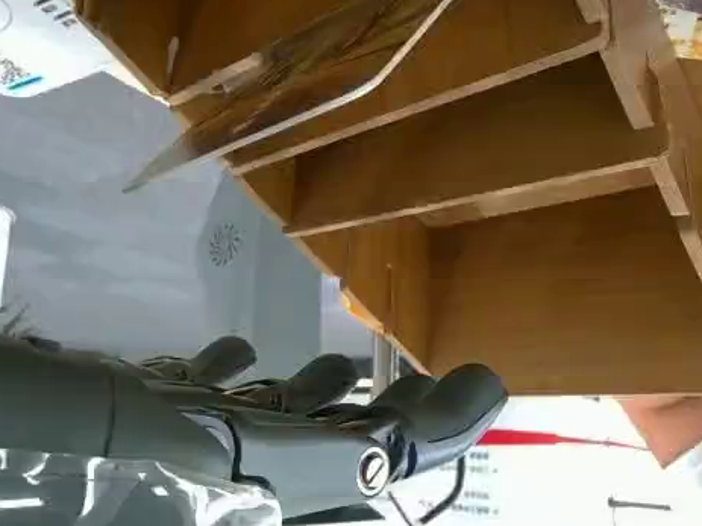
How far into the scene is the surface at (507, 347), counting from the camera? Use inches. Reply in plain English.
Seen from the camera, the surface at (507, 347) lies at a depth of 8.6in.
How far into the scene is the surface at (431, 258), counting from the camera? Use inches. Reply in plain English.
Seen from the camera, the surface at (431, 258) lies at a depth of 9.6in.
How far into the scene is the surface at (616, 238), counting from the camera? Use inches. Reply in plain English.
Seen from the camera, the surface at (616, 238) lies at a depth of 8.0in.
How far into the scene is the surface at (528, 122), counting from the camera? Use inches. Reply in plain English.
Seen from the camera, the surface at (528, 122) lies at a depth of 5.8in.
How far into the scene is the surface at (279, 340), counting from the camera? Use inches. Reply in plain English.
Seen from the camera, the surface at (279, 340) lies at a depth of 47.2in.
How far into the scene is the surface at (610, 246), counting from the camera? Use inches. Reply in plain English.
Seen from the camera, the surface at (610, 246) lies at a depth of 8.1in.
